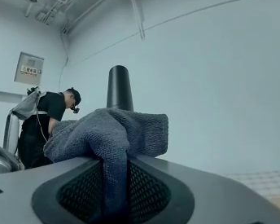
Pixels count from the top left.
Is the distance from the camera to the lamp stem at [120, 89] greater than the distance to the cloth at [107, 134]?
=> Yes
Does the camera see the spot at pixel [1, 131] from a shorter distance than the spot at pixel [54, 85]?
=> Yes
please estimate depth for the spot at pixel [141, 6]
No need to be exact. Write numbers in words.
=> One hundred twenty-seven centimetres
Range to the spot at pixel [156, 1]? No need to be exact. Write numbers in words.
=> One hundred sixteen centimetres
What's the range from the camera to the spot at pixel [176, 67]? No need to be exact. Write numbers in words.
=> One hundred eight centimetres
